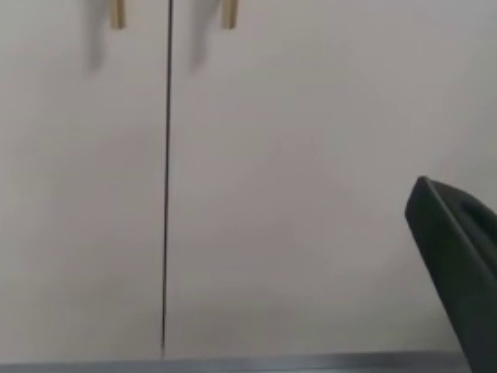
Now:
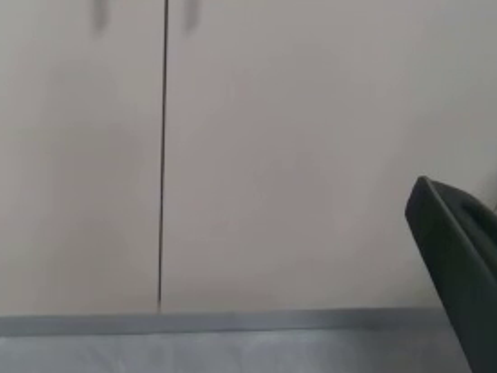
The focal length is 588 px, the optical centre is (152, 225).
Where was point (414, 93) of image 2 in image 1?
[447, 133]
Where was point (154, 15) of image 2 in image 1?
[156, 53]
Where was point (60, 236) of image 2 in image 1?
[54, 285]
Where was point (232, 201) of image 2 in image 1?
[242, 248]
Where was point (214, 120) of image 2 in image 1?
[223, 164]
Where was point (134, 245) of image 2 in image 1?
[135, 293]
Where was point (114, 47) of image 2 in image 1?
[111, 88]
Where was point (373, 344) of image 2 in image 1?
out of view
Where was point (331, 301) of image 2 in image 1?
[348, 346]
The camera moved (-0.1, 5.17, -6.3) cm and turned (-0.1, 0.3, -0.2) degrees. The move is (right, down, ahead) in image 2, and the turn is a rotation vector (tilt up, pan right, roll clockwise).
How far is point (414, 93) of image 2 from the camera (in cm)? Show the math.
Same point in image 1: (447, 133)
Lens distortion: small
Corrected for the turn = (447, 133) rotated by (0.1, -0.3, 0.2) degrees = (444, 133)
Disparity in y = 133 - 93 = 40 px
Pixels from centre = 133 - 225 = -92 px
Depth = (focal length * move down - pixels from centre * move ahead) / disparity = (588 * 5.17 - (-92) * (-6.3)) / 40 = (3039.96 - 579.6) / 40 = 2460.36 / 40 = 61.5 cm
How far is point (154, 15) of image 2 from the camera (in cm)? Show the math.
Same point in image 1: (156, 53)
Lens distortion: small
Corrected for the turn = (156, 53) rotated by (0.1, -0.3, 0.2) degrees = (154, 52)
Disparity in y = 52 - 15 = 37 px
Pixels from centre = 52 - 225 = -173 px
Depth = (focal length * move down - pixels from centre * move ahead) / disparity = (588 * 5.17 - (-173) * (-6.3)) / 37 = (3039.96 - 1089.9) / 37 = 1950.06 / 37 = 52.7 cm
